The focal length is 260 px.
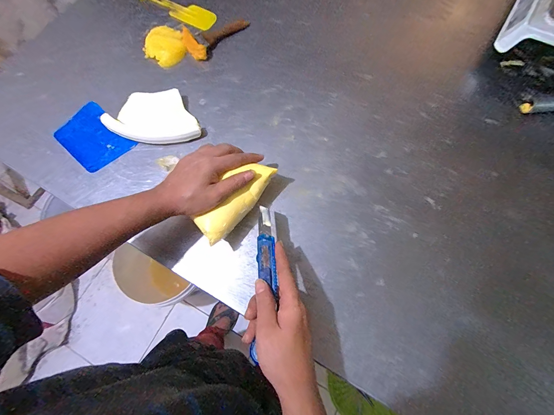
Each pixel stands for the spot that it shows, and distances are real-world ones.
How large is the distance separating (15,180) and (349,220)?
188.0 cm

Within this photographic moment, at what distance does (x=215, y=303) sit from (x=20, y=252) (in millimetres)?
1036

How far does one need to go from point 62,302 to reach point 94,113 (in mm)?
1146

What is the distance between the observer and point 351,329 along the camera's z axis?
34.7cm

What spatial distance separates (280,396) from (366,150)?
14.25 inches

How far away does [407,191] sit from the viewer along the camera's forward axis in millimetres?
403

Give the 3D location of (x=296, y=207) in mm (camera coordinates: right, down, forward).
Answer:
(30, 0, 406)

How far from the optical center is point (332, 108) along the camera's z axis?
1.506 ft

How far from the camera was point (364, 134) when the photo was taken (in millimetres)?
441

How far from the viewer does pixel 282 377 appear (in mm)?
262

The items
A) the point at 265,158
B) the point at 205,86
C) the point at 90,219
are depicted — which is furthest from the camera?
the point at 205,86

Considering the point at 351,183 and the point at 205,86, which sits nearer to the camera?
the point at 351,183

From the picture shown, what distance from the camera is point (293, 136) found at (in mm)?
443

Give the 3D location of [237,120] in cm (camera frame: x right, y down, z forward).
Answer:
(-6.9, -15.3, 45.8)

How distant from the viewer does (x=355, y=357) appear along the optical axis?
13.27 inches

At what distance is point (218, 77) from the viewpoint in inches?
19.33

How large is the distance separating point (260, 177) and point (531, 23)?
498 mm

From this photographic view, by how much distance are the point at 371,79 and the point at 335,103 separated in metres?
0.09

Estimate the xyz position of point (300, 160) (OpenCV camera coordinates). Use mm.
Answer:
(38, -77, 426)

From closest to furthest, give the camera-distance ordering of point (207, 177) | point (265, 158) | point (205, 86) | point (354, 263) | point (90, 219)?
point (90, 219), point (207, 177), point (354, 263), point (265, 158), point (205, 86)

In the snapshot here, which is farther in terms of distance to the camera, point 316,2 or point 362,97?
point 316,2

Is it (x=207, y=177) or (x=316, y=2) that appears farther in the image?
(x=316, y=2)

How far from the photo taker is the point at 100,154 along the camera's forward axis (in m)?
0.44
